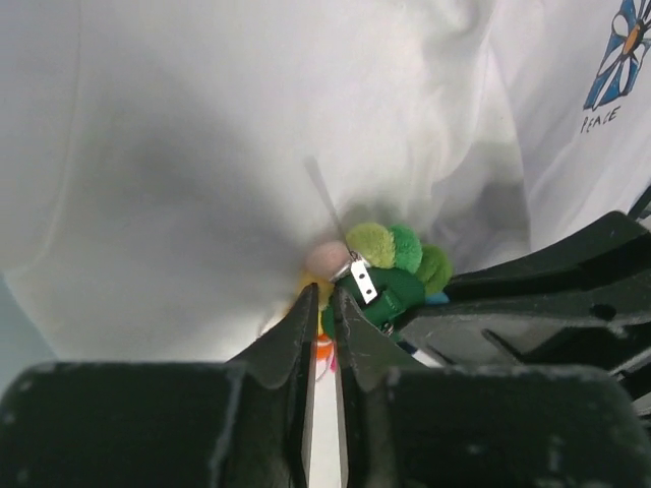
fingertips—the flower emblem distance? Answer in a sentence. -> That's about 247 millimetres.
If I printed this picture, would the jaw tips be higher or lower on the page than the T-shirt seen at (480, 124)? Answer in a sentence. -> The jaw tips are lower in the picture.
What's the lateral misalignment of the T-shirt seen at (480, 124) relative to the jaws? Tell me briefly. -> Close to 69 millimetres right.
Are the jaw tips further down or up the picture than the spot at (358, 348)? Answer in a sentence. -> The jaw tips are further up in the picture.
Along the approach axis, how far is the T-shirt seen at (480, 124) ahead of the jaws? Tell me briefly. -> 71 millimetres forward.
